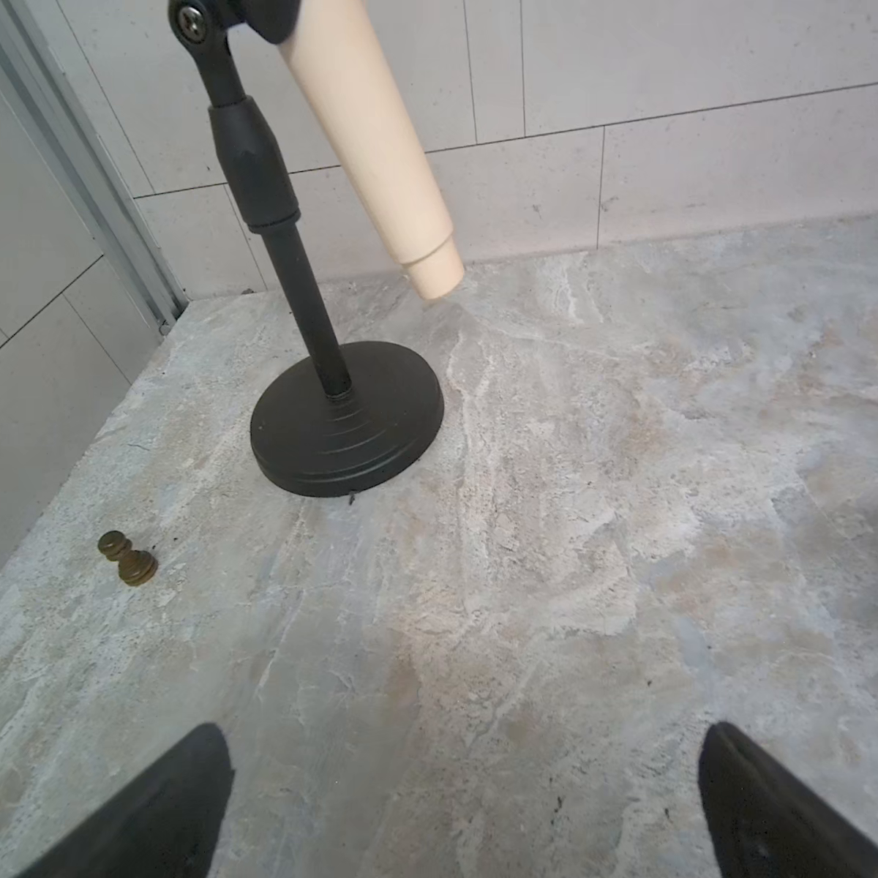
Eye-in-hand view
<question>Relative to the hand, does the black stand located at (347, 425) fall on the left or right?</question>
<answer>Left</answer>
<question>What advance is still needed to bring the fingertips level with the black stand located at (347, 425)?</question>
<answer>~0.187 m</answer>
